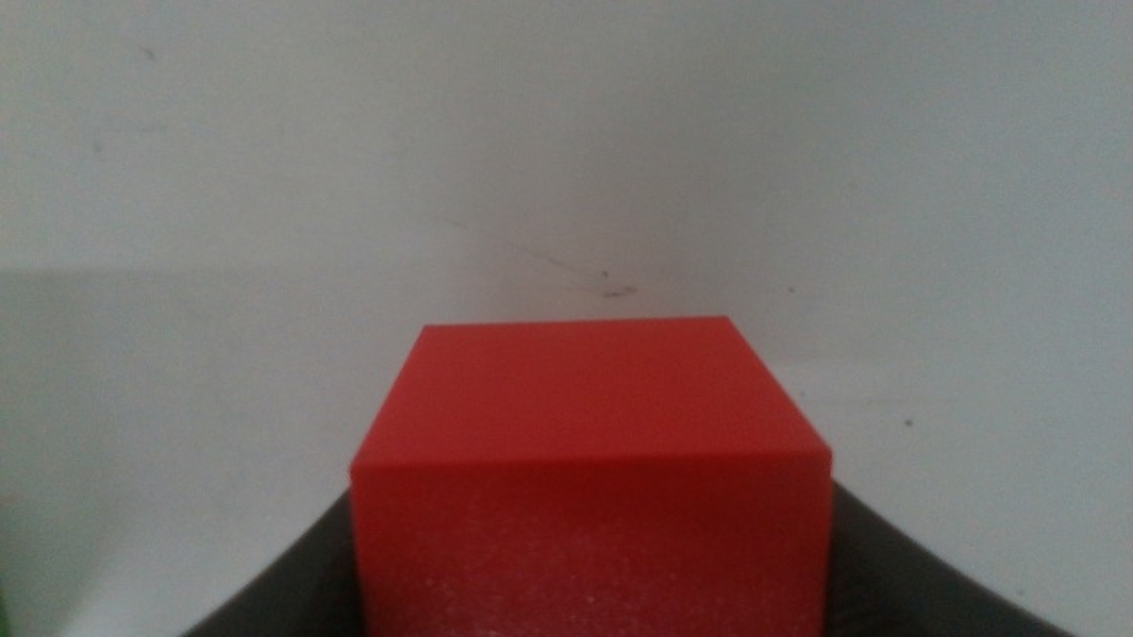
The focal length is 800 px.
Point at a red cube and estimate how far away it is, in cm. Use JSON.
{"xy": [592, 487], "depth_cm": 8.6}
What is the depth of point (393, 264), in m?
0.15
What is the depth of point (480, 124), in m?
0.15
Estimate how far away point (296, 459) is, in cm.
16.1
